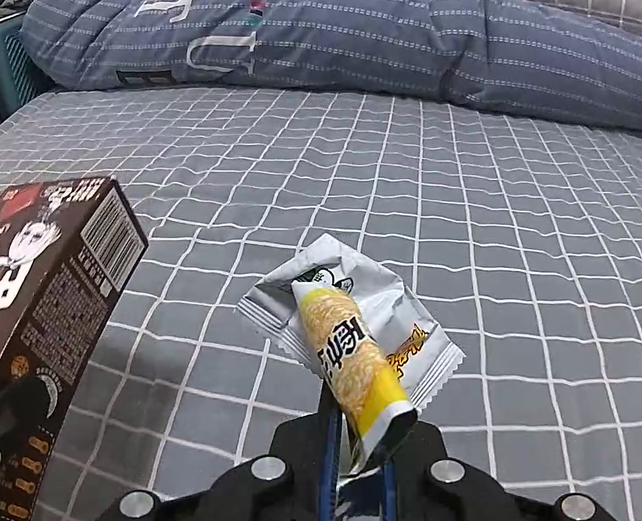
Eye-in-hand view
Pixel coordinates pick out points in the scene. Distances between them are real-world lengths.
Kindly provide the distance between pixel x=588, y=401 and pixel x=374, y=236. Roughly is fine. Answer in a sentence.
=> Going straight from pixel x=588, y=401 to pixel x=374, y=236 covers 23 centimeters.
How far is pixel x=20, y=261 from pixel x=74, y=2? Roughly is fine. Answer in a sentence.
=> Measured in 3D, the distance from pixel x=20, y=261 to pixel x=74, y=2 is 96 centimeters.
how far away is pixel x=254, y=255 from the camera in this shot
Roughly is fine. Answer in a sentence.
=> Pixel x=254, y=255 appears at a camera distance of 36 centimeters.
